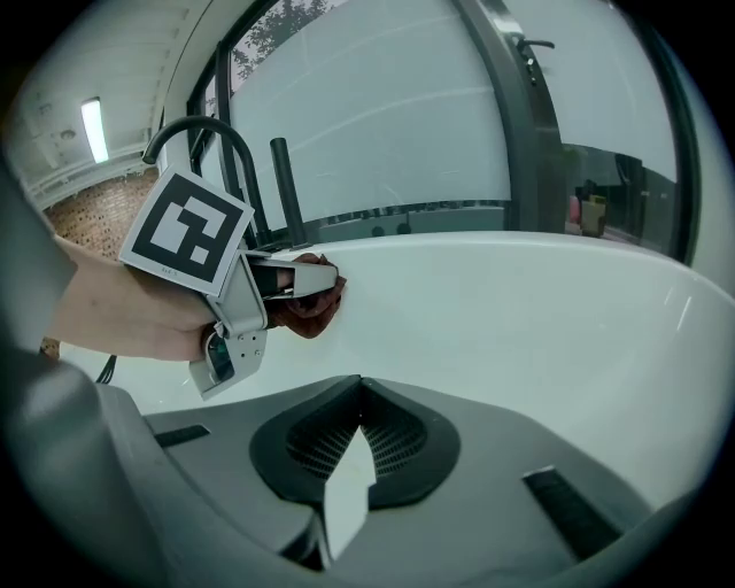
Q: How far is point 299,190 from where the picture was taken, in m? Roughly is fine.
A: 0.80
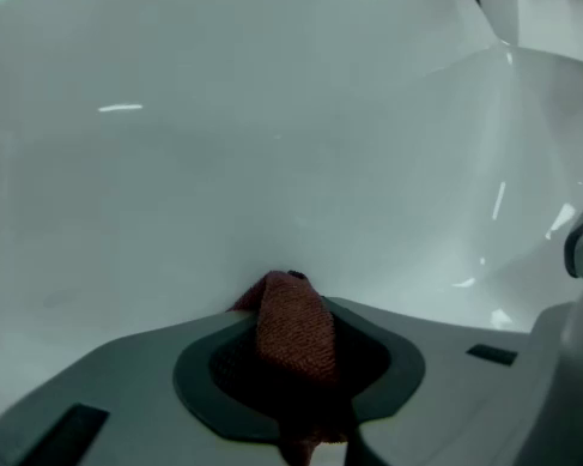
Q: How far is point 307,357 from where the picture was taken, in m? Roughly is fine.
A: 0.07
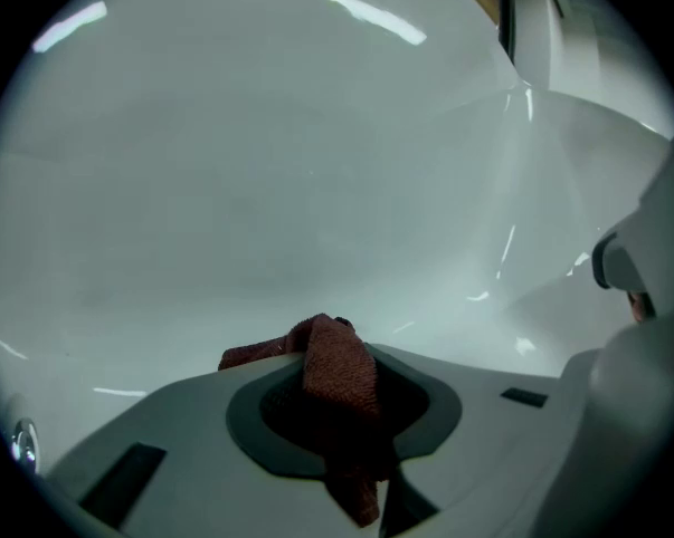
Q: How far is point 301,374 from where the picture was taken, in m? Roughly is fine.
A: 0.07
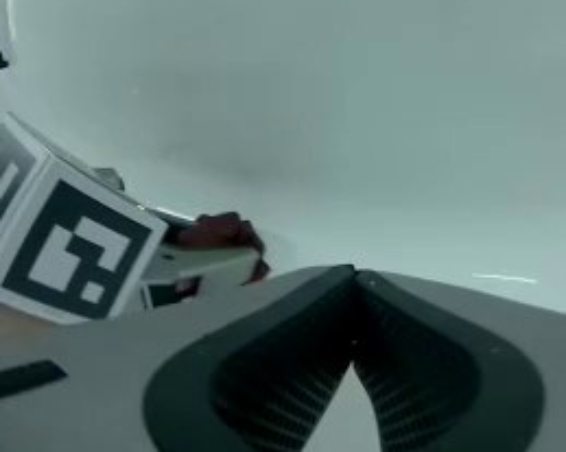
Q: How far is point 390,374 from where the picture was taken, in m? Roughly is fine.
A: 0.10
